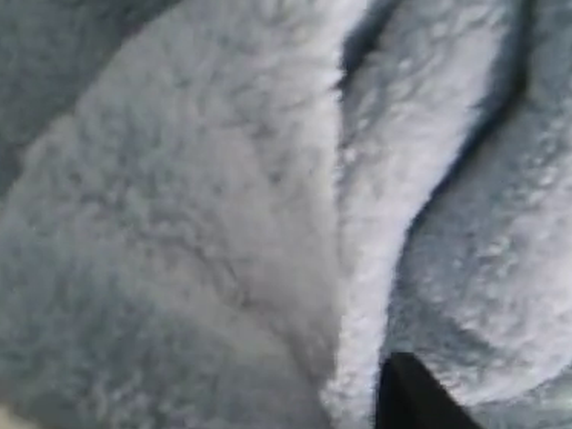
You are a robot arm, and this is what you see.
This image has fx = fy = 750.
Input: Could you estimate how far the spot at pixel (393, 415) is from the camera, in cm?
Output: 10.8 centimeters
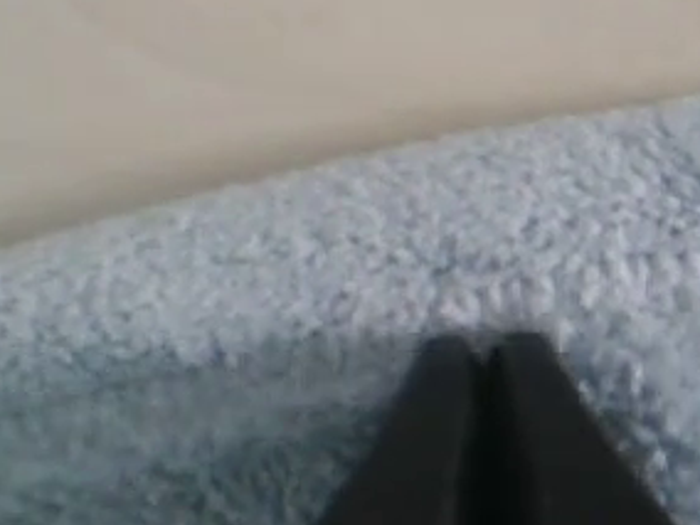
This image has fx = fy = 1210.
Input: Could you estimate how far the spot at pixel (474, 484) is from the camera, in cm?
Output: 9.4 centimeters
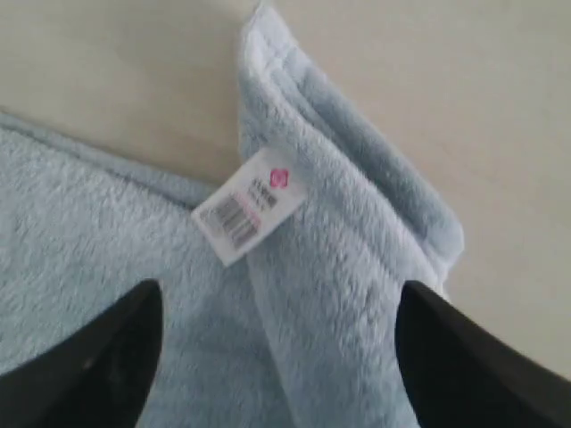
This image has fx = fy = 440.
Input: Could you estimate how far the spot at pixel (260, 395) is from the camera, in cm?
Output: 23.5 centimeters
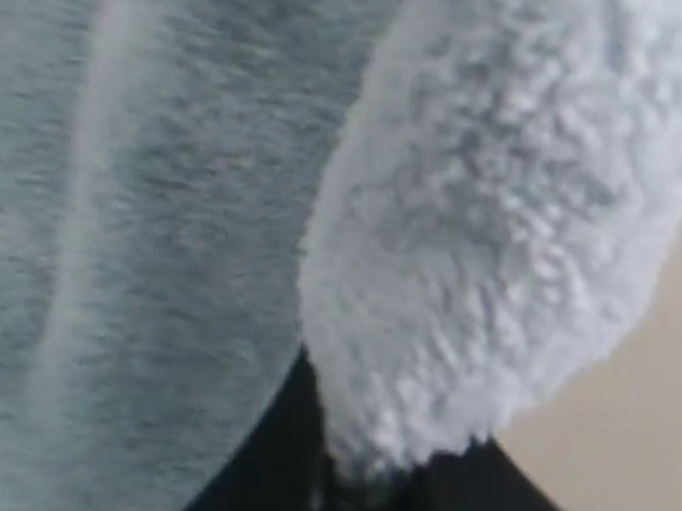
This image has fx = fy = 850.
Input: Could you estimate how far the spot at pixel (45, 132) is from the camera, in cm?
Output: 15.9 centimeters
